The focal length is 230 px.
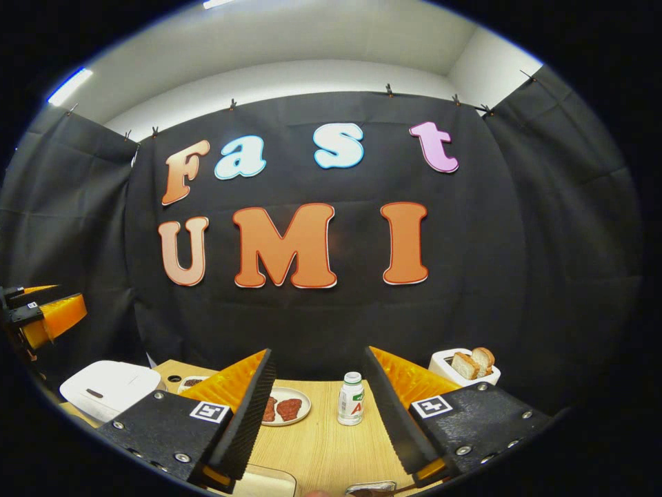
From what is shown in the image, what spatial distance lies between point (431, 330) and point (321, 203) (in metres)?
0.656

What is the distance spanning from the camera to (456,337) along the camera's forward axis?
69.8 centimetres

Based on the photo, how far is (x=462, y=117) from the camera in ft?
2.564

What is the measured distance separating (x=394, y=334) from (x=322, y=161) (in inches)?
29.60

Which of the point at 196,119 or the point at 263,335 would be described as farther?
the point at 196,119

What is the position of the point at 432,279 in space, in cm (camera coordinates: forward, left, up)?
(71.8, -36.1, -12.2)

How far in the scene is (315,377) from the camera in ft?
2.291

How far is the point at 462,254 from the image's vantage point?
72.5cm

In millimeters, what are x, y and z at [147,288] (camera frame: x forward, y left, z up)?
(802, 901, -219)

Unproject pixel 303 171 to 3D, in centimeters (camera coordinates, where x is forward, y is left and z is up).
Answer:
(76.1, 9.5, 32.0)

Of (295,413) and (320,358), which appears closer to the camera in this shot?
(295,413)

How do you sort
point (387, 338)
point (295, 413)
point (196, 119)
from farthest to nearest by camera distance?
point (196, 119) → point (387, 338) → point (295, 413)

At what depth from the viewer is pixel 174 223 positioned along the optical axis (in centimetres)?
77.6

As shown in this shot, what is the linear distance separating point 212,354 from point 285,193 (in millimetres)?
796

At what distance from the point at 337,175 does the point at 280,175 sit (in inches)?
8.28

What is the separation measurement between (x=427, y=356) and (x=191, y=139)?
4.976ft

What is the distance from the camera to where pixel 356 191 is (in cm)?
74.8

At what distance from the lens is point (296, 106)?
31.24 inches

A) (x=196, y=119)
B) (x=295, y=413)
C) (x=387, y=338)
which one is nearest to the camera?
(x=295, y=413)

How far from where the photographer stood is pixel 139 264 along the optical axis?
2.662 feet

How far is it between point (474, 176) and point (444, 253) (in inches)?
16.74

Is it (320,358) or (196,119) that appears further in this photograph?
(196,119)

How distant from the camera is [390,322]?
0.705 meters
